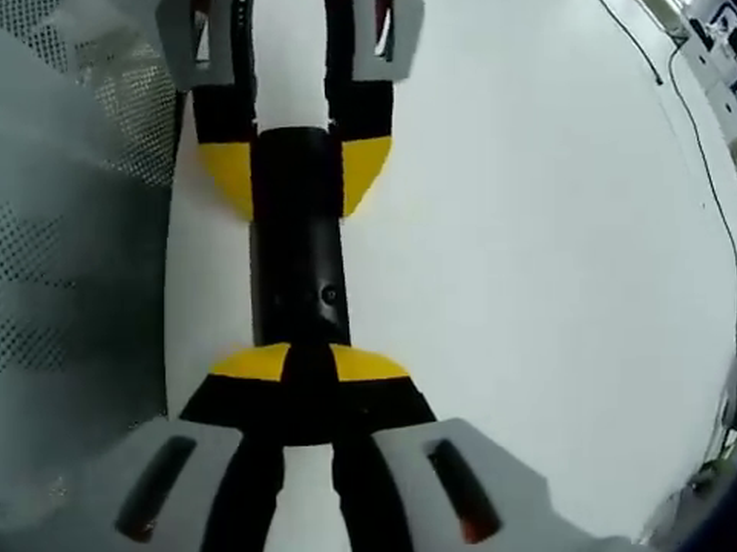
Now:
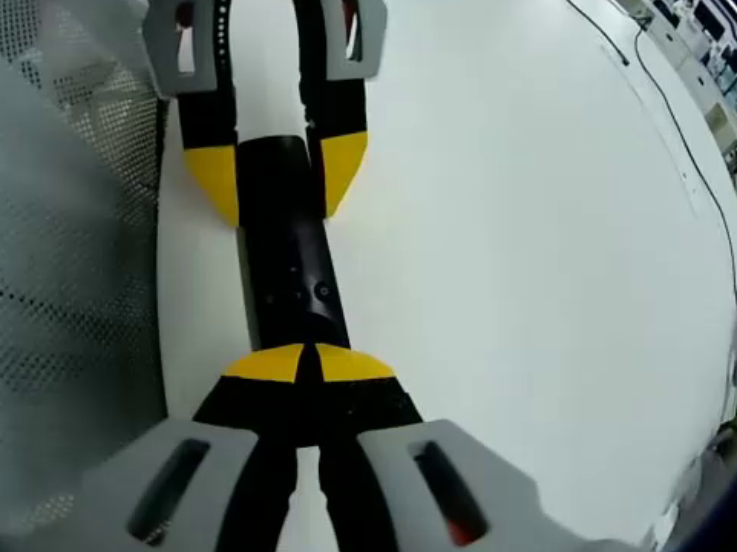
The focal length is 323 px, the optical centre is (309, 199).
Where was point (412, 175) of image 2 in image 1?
[436, 182]
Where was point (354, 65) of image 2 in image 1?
[384, 64]
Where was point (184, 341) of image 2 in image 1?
[189, 333]
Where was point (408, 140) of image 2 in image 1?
[435, 144]
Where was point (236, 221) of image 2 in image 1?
[250, 216]
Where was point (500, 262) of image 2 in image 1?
[514, 282]
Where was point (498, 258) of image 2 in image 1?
[513, 277]
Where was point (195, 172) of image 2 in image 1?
[208, 166]
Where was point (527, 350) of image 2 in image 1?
[528, 373]
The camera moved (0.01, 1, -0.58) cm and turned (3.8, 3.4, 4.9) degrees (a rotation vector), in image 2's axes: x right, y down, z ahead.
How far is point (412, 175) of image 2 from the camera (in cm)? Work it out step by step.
Same point in image 1: (436, 182)
Lens distortion: too large to triangulate
Depth ≈ 17.5 cm
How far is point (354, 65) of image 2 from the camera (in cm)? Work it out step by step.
Same point in image 1: (384, 64)
Lens distortion: too large to triangulate
Depth ≈ 11.5 cm
